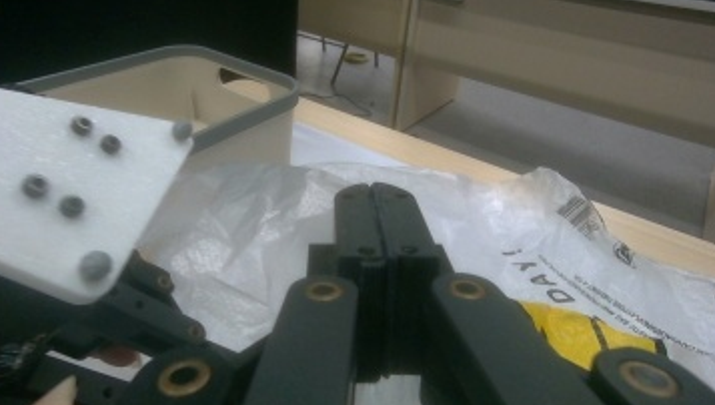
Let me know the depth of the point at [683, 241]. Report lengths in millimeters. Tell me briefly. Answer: Roughly 417 mm from the viewpoint.
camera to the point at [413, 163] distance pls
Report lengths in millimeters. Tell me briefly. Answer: About 483 mm from the camera.
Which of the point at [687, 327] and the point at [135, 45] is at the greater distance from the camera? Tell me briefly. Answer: I'd go with the point at [135, 45].
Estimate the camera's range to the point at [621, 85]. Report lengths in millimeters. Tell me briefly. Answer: It's about 1401 mm away.
